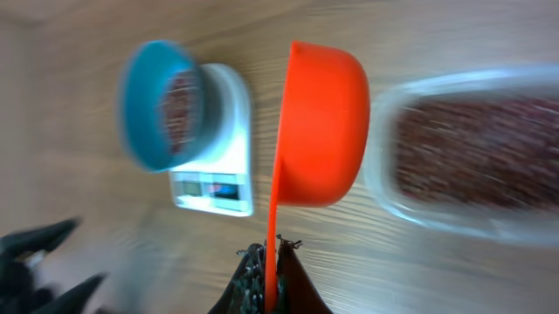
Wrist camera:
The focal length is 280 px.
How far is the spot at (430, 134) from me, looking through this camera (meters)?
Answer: 0.251
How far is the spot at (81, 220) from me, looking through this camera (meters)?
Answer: 0.735
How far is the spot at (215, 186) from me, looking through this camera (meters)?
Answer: 0.424
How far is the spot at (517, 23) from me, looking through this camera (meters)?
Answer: 0.242
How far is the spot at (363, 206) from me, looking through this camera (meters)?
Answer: 0.320
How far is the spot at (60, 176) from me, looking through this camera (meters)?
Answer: 0.803
